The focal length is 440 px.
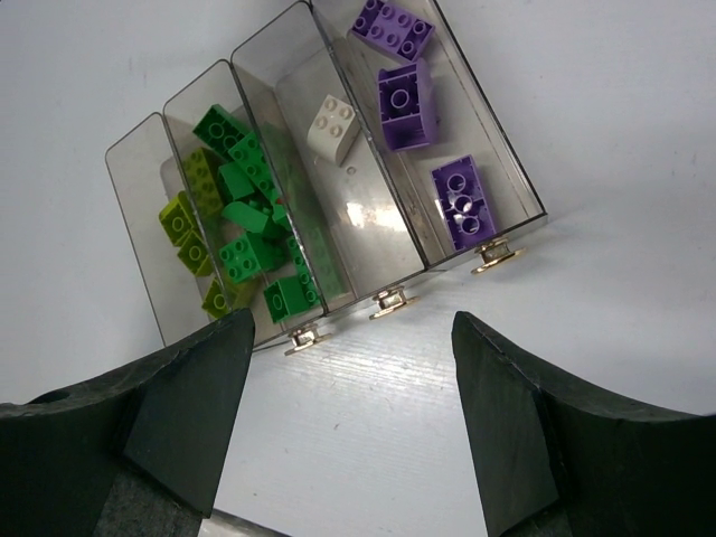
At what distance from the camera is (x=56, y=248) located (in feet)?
1.719

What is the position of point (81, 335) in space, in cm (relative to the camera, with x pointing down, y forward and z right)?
(8.0, 50.6, -33.3)

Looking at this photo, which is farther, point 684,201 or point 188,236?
point 188,236

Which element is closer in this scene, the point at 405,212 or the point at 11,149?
the point at 405,212

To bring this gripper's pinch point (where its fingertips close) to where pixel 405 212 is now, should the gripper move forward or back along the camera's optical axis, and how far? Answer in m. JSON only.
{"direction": "forward", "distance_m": 0.143}

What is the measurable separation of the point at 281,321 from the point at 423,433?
146 millimetres

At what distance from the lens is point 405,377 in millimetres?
353

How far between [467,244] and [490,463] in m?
0.227

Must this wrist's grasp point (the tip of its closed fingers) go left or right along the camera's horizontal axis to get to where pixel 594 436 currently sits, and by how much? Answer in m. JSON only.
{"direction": "right", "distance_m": 0.034}

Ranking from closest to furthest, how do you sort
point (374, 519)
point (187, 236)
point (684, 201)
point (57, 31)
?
point (684, 201)
point (374, 519)
point (187, 236)
point (57, 31)

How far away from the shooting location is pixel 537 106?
1.034 feet

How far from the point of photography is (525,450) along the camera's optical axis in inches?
3.14

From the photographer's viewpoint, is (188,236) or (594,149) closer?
(594,149)

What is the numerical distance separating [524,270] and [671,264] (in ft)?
0.301

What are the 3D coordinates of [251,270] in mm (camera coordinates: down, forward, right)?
(3, 349, -92)

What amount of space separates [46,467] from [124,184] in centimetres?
41.2

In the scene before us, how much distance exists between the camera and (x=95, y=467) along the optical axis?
0.214 ft

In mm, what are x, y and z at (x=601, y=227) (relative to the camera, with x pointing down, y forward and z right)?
(-26, 299, 161)

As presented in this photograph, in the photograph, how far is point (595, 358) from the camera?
0.300m

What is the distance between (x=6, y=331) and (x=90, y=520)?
655mm

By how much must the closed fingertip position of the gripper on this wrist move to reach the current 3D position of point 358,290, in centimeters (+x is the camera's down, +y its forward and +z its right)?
(0.2, 21.9, -0.1)

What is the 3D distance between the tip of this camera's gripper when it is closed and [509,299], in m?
0.206

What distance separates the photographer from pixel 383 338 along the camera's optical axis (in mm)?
361

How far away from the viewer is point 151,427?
0.081 metres

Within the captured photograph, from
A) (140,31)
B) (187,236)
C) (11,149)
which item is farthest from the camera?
(11,149)

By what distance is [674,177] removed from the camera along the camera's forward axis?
28.3cm

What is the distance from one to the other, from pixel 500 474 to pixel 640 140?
0.281 meters
